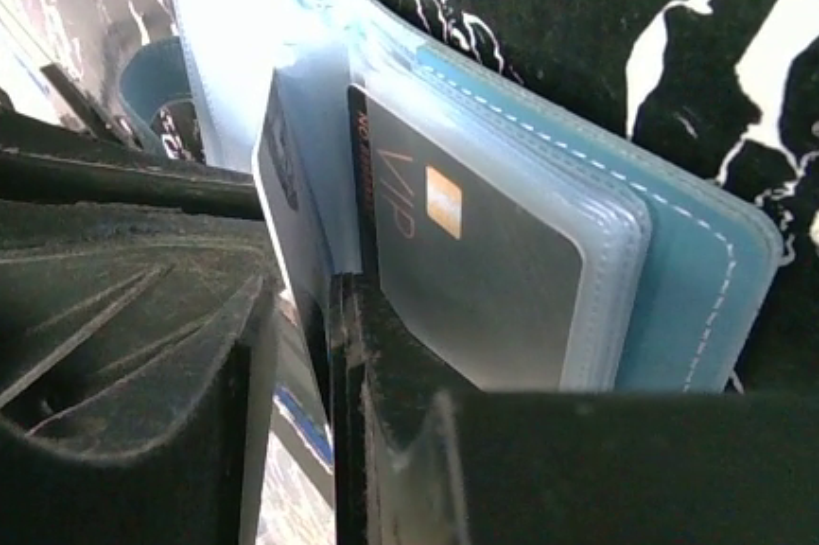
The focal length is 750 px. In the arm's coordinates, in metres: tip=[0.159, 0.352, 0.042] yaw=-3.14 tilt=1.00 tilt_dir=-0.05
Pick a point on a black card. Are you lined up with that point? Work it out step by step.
Black card: at (475, 252)
Where the gripper would land, going straight down: (376, 247)
Offset right in the image: about 0.025 m
Offset up in the image: about 0.025 m
Image right, in the arm's axes = (cos(yaw), sin(yaw)) = (cos(-3.14), sin(-3.14)) = (-1.000, -0.002)
Image up, in the arm's axes = (-sin(yaw), cos(yaw)) = (0.002, -1.000)
Move = offset right * image right + offset up * image up = 0.025 * (-1.000, -0.002) + 0.025 * (0.002, -1.000) = (-0.025, -0.025) m
New position = tip + move = (0.159, 0.352) + (-0.025, -0.025) = (0.134, 0.327) m
Distance to move = sqrt((-0.025)^2 + (-0.025)^2) = 0.035 m
Lined up (within 0.02 m)? 0.035 >= 0.02, so no
